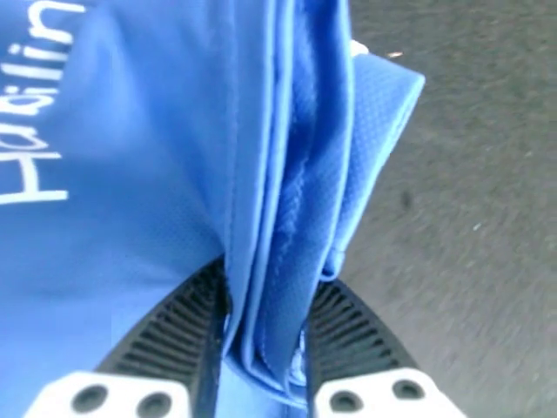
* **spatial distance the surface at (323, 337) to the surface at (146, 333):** 0.04 m
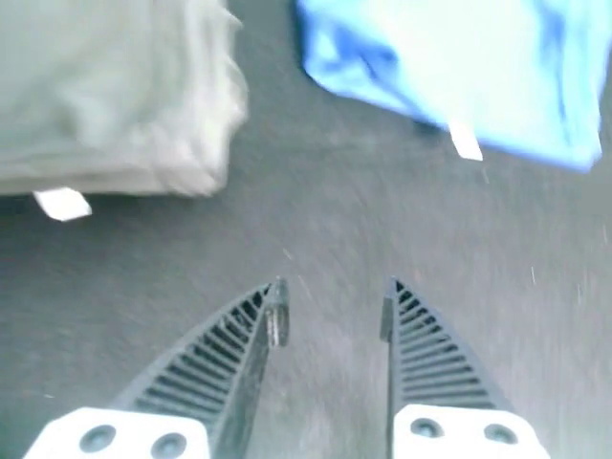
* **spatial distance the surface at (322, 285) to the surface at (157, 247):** 0.09 m
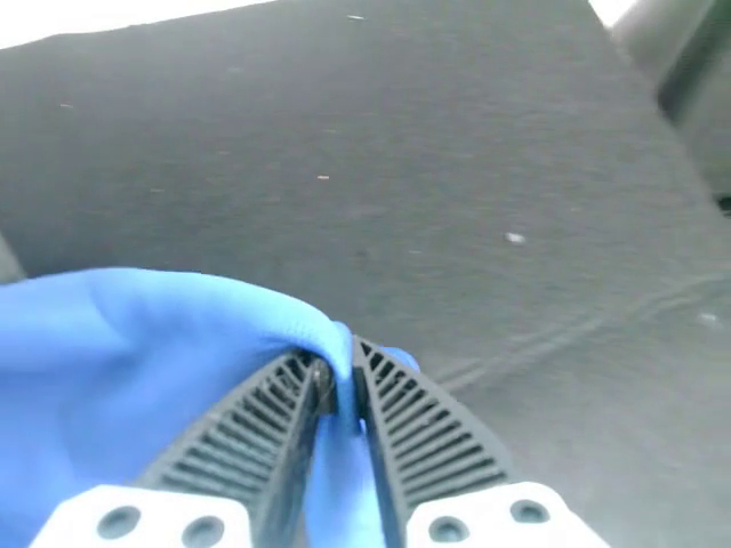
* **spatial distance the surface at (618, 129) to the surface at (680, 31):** 0.31 m
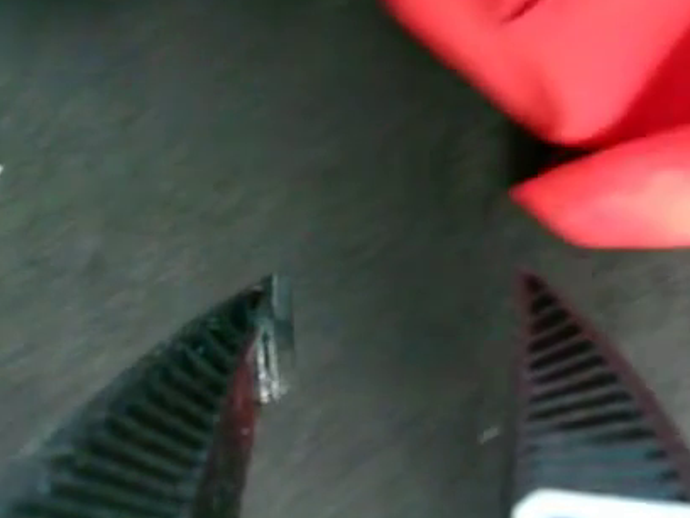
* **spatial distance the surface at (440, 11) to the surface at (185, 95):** 0.07 m
